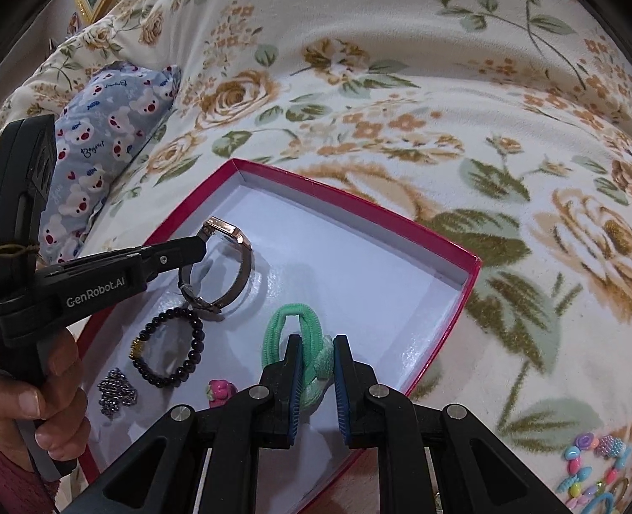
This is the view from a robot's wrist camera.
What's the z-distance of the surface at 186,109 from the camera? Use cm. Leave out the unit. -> 43.4
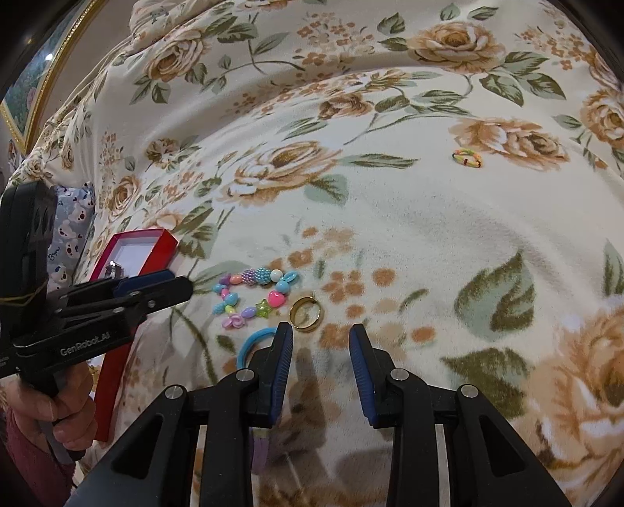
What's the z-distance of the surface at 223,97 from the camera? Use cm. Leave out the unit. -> 37.4
